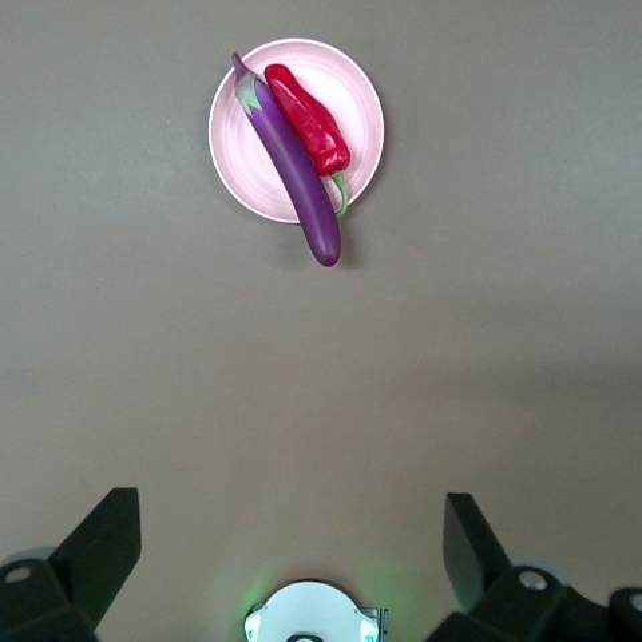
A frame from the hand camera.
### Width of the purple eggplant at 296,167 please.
3.6 cm

